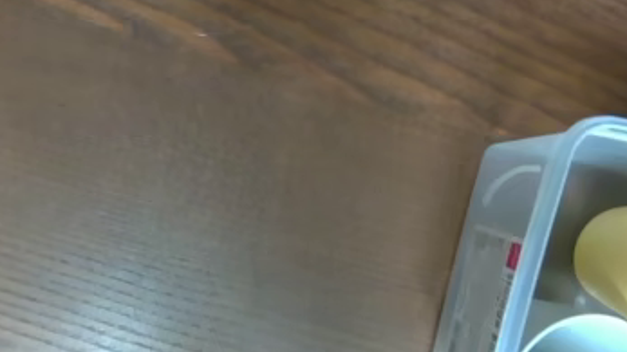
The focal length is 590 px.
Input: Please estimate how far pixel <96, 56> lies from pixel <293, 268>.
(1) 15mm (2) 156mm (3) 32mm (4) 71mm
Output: (2) 156mm
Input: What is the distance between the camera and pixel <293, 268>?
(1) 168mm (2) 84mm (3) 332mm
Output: (3) 332mm
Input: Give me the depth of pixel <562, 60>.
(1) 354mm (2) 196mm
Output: (1) 354mm
